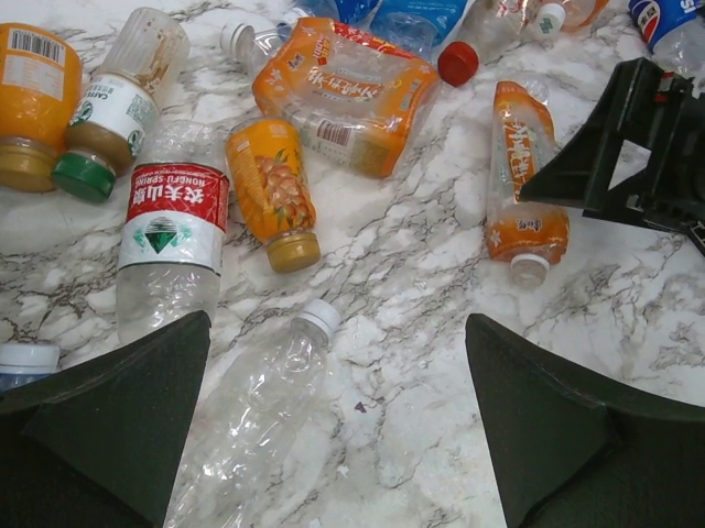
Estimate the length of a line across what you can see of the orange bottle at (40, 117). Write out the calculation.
Real size ≈ 12.3 cm
Endpoints: (40, 30), (40, 191)
Size in pixels = 191 - 30 = 161 px
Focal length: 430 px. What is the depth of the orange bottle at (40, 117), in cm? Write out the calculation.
Depth = focal length × real size / size in pixels = 430 × 12.3 / 161 = 32.9 cm
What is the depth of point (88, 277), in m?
0.327
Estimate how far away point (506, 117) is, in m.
0.406
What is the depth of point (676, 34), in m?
0.511
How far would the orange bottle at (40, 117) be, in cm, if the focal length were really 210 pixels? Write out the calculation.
Depth = focal length × real size / size in pixels = 210 × 12.3 / 161 = 16.0 cm
